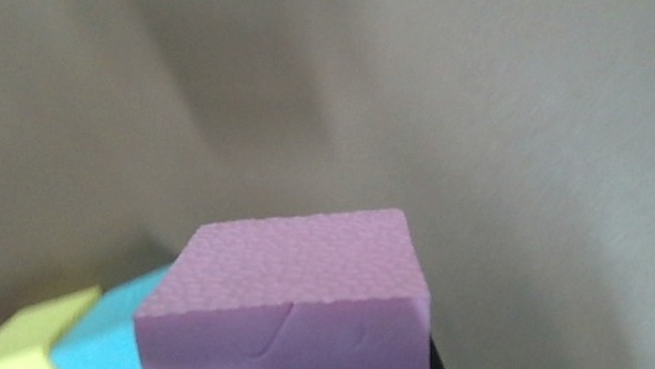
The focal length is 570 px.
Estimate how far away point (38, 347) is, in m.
0.289
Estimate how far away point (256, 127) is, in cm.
30.0
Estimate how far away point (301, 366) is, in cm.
11.1
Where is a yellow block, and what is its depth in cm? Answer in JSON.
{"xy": [10, 366], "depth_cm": 29.2}
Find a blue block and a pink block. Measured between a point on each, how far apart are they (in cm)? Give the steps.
Blue block: pixel (95, 352), depth ≈ 28.0 cm
Pink block: pixel (283, 333), depth ≈ 10.9 cm
Offset across the image ≈ 12.9 cm
Depth offset = 28.0 - 10.9 = 17.1 cm
Straight-line distance = √(offset across the image² + depth offset²) = √(12.9² + 17.1²) = 21.4 cm
